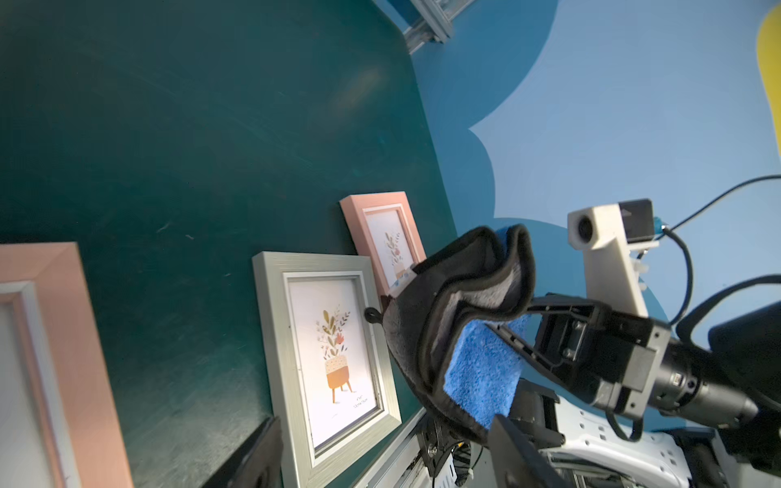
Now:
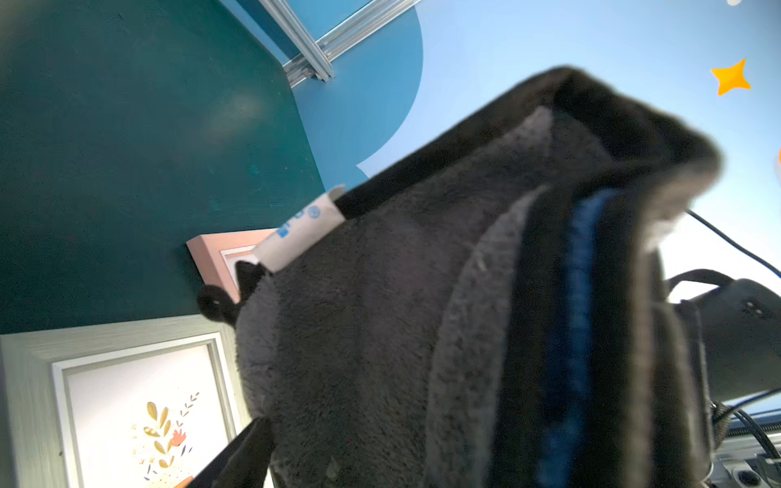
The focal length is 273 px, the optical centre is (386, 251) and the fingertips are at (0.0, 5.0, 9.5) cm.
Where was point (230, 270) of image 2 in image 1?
[367, 225]
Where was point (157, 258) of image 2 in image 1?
[323, 211]
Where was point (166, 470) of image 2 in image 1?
[334, 357]
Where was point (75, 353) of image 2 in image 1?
[292, 269]
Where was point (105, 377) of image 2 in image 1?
[305, 288]
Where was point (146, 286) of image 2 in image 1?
[318, 230]
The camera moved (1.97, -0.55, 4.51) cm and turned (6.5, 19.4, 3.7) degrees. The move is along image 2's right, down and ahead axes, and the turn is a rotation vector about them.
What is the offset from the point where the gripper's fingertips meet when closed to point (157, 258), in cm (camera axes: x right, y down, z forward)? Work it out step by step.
Same point in image 1: (323, 211)
Lens distortion: small
Without the rotation = (323, 211) rotated by (-6.5, -19.4, -3.7) degrees = (212, 247)
Disparity in x = 212 - 157 = 55 px
Pixels from centre = 212 - 386 = -174 px
Depth = (focal length × move right - pixels from centre × move ahead) / disparity = (273 × 1.97 - (-174) × 4.51) / 55 = (537.81 - (-784.74)) / 55 = 1322.55 / 55 = 24.0 cm
Right of the camera = (x - centre x) × depth / focal length = (157 - 386) × 24.0 / 273 = -20.1 cm
Down from the camera = (y - centre y) × depth / focal length = (258 - 251) × 24.0 / 273 = 0.6 cm
Offset = (right, down, depth) - fingertips = (-20.1, 0.6, 24.0) - (0.0, 5.0, 9.5) = (-20.1, -4.4, 14.5) cm
Between the fingers? no
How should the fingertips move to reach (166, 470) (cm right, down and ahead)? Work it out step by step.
Same point in image 1: (334, 357)
Lens distortion: small
Without the rotation = (334, 357) rotated by (-6.5, -19.4, -3.7) degrees = (231, 420)
Disparity in x = 231 - 166 = 65 px
Pixels from centre = 231 - 386 = -155 px
Depth = (focal length × move right - pixels from centre × move ahead) / disparity = (273 × 1.97 - (-155) × 4.51) / 65 = (537.81 - (-699.05)) / 65 = 1236.86 / 65 = 19.0 cm
Right of the camera ≈ -15.4 cm
Down from the camera ≈ 14.3 cm
Offset = (right, down, depth) - fingertips = (-15.4, 14.3, 19.0) - (0.0, 5.0, 9.5) = (-15.4, 9.3, 9.5) cm
Between the fingers? no
